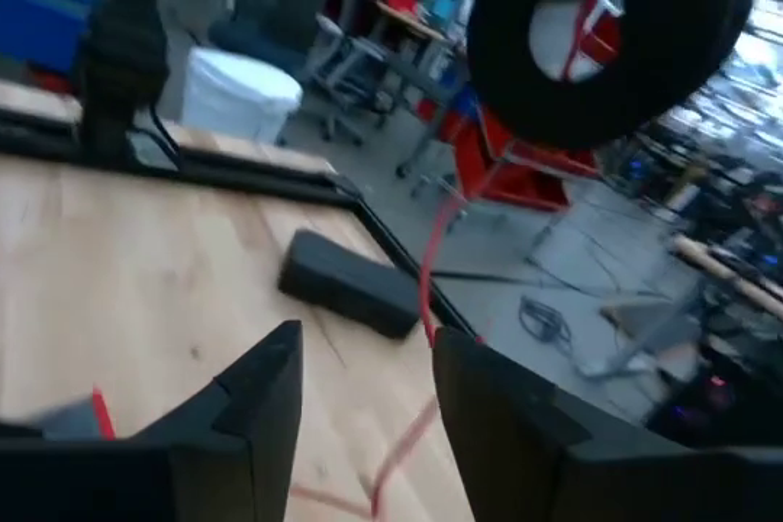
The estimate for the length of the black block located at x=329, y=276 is 15 cm.
